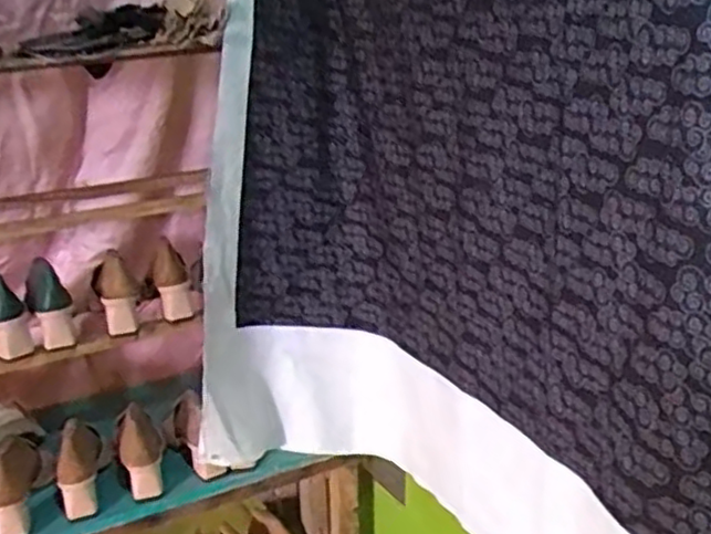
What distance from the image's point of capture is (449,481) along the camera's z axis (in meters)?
1.17

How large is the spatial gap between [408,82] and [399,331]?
0.41m

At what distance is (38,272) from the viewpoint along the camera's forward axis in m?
1.14

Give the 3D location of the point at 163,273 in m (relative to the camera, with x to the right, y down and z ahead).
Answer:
(-0.323, 0.011, 1.290)

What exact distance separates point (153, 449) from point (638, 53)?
902 mm

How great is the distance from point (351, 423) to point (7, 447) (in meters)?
0.55

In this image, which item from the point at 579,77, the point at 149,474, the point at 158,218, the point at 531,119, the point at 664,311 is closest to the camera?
the point at 664,311

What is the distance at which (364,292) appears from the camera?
4.347 ft

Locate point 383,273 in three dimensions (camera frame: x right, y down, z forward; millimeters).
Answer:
(47, 11, 1312)

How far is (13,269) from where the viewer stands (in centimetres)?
148.6

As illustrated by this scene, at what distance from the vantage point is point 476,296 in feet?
3.40

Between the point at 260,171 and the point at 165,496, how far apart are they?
0.54m

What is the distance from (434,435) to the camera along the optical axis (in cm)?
123.1

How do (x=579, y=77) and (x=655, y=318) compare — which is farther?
(x=579, y=77)

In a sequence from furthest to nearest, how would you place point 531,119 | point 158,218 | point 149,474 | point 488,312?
point 158,218 → point 149,474 → point 488,312 → point 531,119

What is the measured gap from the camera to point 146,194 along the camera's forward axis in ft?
4.61

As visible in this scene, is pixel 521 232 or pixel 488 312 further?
pixel 488 312

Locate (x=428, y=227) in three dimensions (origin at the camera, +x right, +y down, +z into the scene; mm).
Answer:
(104, -57, 1103)

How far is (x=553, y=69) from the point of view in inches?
32.34

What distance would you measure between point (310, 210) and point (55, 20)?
19.36 inches

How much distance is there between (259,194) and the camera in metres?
1.25

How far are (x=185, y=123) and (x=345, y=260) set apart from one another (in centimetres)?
42.7

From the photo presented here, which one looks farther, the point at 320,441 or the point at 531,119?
the point at 320,441
